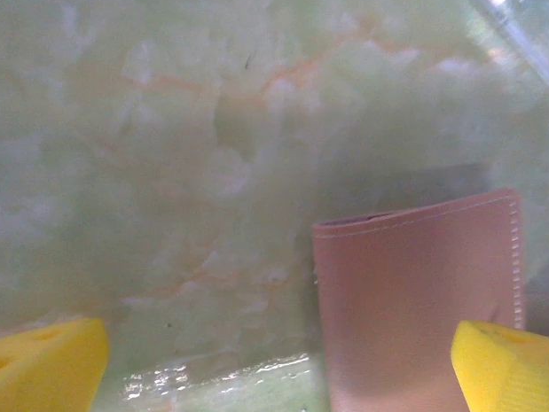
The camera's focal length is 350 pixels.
Let me know the depth of the spot at (x=338, y=12). A rough figure will do. 11 centimetres
For this image, determine the depth of the spot at (x=411, y=94). A rough figure will do. 12 centimetres
Please report the distance between the lens and the spot at (x=458, y=119). A rough figure will do. 13 centimetres
Which is nearer to the camera, would you say: the spot at (x=503, y=368) or the spot at (x=145, y=156)? the spot at (x=503, y=368)
